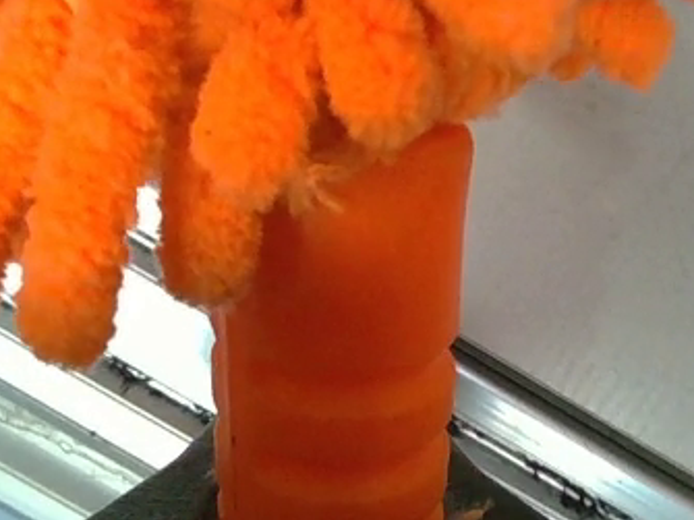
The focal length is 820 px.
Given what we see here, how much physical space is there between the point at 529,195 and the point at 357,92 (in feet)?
0.38

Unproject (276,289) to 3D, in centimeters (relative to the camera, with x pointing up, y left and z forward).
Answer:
(-0.3, 0.6, 7.4)

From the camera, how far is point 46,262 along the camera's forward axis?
0.201 ft

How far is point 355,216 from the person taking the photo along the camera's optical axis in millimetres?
71

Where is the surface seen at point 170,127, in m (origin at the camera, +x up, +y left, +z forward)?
(0.011, 0.014, 0.067)

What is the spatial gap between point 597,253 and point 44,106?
0.431ft

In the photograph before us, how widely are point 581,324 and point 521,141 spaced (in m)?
0.04

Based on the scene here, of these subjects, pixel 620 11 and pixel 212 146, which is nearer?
pixel 212 146

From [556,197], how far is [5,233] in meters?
0.13

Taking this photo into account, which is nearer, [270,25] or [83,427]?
[270,25]

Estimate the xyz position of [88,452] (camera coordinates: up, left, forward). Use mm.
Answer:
(-46, 61, 190)

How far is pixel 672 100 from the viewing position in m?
0.17

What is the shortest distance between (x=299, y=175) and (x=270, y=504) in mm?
35

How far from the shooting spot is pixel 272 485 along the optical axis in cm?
8.0

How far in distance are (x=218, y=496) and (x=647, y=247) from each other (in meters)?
0.12

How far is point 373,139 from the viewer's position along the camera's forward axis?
0.208 ft

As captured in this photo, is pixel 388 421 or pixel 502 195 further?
pixel 502 195

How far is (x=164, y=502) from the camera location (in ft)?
0.30

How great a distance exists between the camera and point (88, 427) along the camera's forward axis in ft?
0.62

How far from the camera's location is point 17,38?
0.07m

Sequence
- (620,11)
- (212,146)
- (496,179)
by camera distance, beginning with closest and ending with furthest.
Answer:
1. (212,146)
2. (620,11)
3. (496,179)

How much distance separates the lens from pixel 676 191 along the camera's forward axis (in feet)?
0.56

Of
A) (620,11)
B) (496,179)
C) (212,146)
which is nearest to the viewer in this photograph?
(212,146)
